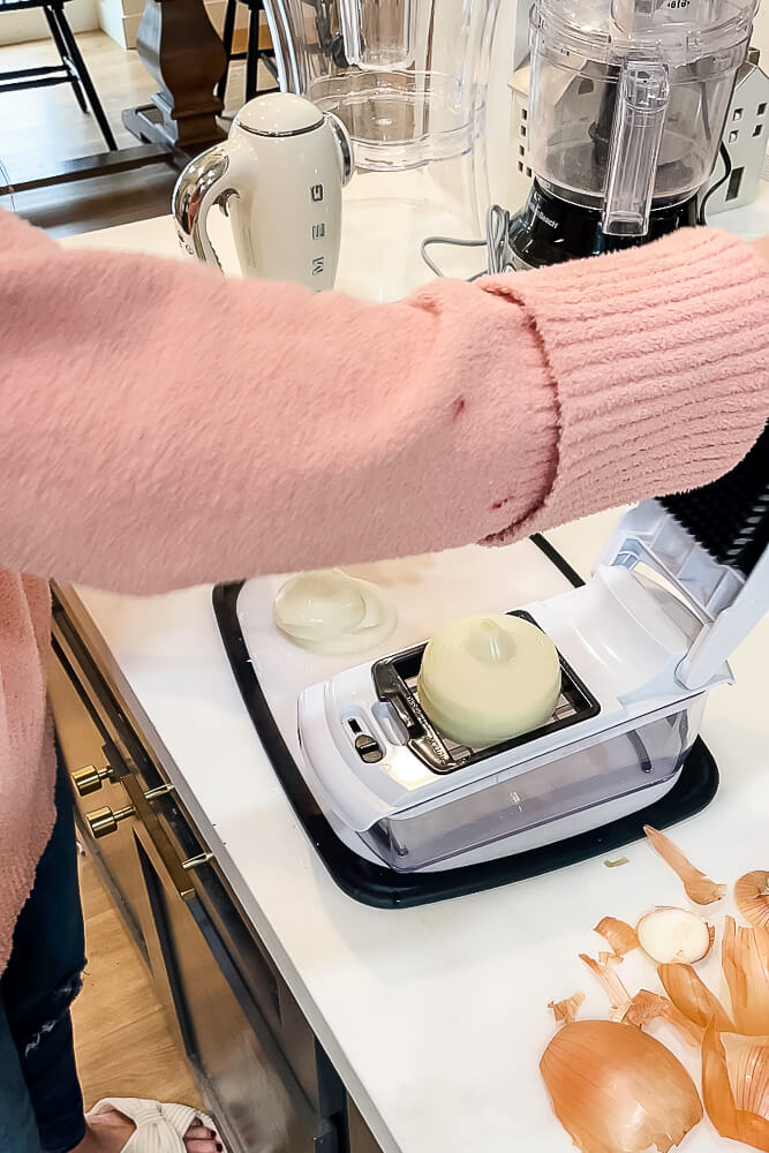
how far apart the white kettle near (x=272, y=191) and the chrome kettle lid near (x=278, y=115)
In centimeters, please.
About 7 cm
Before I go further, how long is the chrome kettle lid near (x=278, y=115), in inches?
About 3 in
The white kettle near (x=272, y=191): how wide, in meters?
About 0.17 m
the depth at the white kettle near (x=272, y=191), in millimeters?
About 1508 mm
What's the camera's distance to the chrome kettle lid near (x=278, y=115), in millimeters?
About 1488 mm
